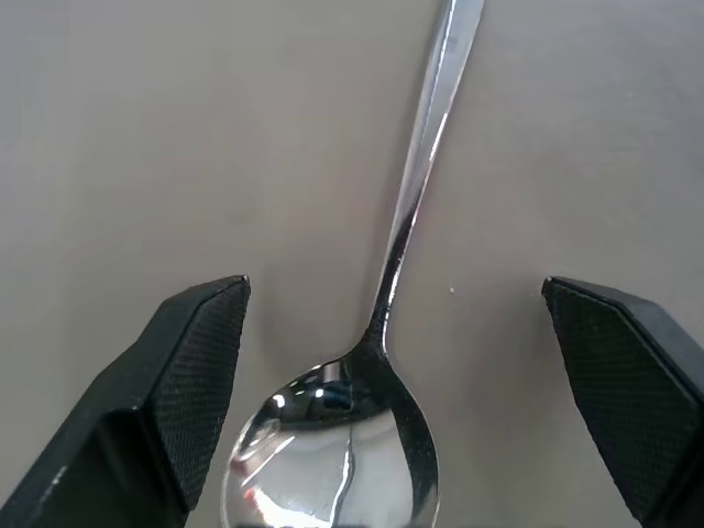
the spoon @ <364, 407> to the point at <559, 132> straight line:
80mm
estimated depth of the spoon @ <364, 407>:
93mm
3D distance between the point at <416, 157> and the point at <538, 78>:
37mm
the point at <559, 132> camera range:
106mm
range to the point at <440, 499>:
94mm
deeper object, the point at <497, 81> vs the point at <571, 306>:
the point at <497, 81>
the point at <537, 284> z distance from camera:
102mm
